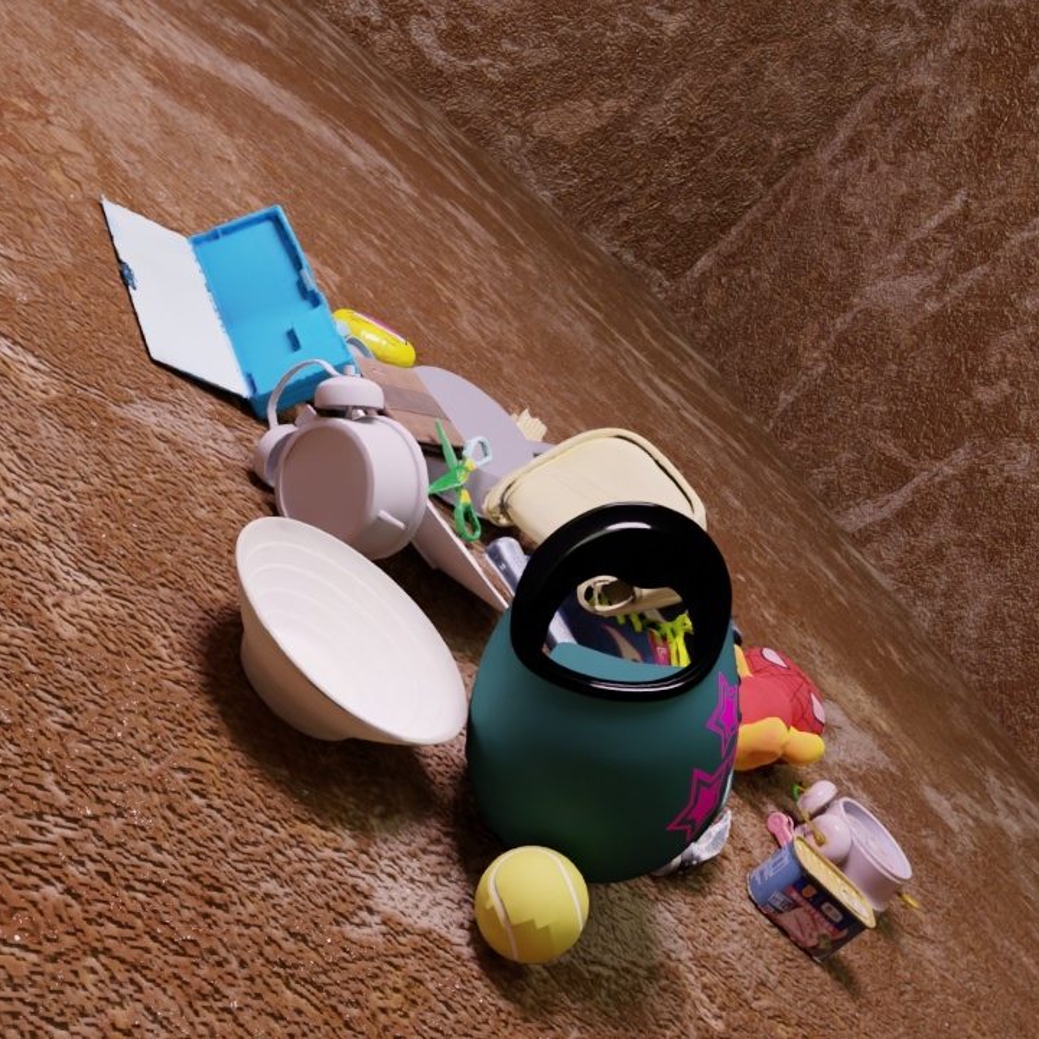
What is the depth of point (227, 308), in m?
1.071
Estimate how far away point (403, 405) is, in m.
1.165
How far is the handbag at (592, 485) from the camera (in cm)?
122.3
